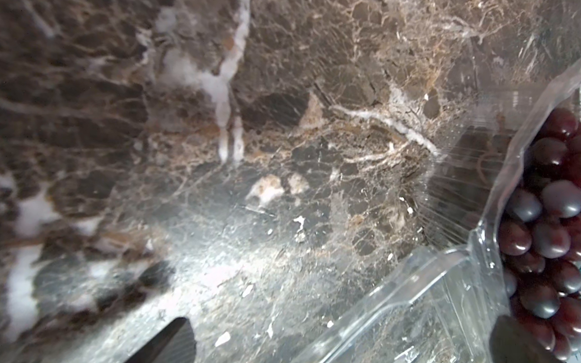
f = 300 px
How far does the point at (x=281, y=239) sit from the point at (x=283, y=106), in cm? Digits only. 5.3
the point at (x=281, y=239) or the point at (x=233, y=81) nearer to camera point at (x=233, y=81)
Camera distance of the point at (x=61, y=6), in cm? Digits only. 8.3
